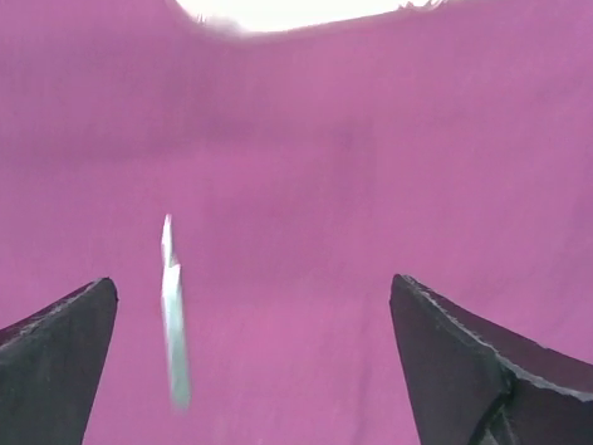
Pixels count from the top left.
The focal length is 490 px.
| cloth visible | Yes |
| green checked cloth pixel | Can't see any green checked cloth |
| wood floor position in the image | No wood floor visible |
